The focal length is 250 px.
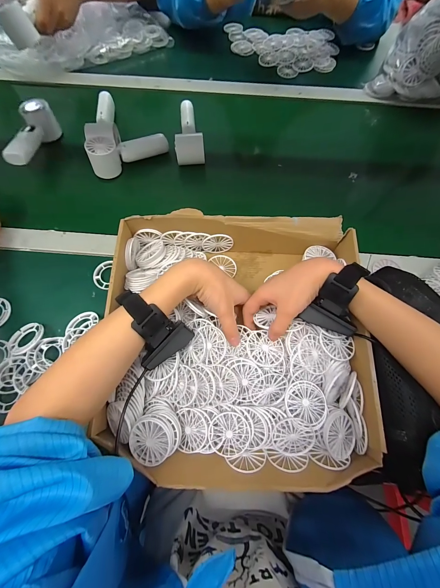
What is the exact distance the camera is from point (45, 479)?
0.18 m

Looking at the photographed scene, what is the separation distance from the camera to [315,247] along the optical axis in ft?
1.36

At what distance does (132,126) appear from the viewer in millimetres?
790

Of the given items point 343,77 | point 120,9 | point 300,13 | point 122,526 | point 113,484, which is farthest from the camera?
point 120,9

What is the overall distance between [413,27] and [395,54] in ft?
0.15

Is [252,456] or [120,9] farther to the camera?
[120,9]

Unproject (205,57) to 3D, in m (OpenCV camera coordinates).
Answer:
(-0.038, -0.619, 0.668)

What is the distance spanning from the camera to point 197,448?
1.022 ft

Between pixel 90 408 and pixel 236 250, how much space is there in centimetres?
31.1

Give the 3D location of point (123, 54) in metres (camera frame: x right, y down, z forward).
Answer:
(-0.246, -0.612, 0.651)

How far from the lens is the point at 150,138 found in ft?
1.70

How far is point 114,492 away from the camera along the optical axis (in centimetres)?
20.8

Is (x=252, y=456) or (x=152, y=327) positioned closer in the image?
(x=152, y=327)

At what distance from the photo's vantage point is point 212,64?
66.5 cm

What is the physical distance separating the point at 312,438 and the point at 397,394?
0.11 m

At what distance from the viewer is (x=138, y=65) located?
26.28 inches

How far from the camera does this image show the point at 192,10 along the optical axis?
0.60 m

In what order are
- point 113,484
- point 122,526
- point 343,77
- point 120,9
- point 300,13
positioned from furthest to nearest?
point 120,9, point 343,77, point 300,13, point 122,526, point 113,484

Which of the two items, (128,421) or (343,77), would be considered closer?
(128,421)

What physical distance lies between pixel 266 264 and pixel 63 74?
2.170 feet

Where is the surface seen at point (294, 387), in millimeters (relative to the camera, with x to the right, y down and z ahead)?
(95, 119, 324)

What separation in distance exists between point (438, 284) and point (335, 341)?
210 millimetres

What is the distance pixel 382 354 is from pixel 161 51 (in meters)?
0.87
